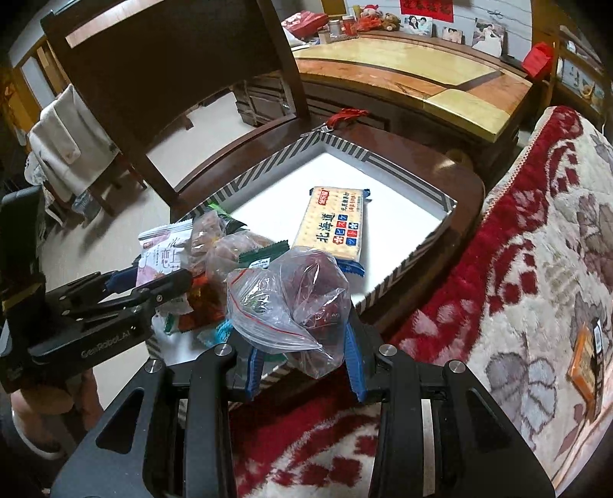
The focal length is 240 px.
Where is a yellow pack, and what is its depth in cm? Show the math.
Location: (333, 230)
Opposite edges: (300, 228), (362, 232)
Size in the image = √((362 − 300)² + (232 − 228)²) = 62 px
Actual size ≈ 5.6 cm
Depth = focal length × actual size / size in the image = 240 × 5.6 / 62 = 21.7 cm
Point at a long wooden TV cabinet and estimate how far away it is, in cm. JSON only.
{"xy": [402, 77], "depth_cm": 44.2}
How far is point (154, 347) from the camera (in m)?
0.189
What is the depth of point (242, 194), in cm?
30.7
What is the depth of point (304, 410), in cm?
18.1
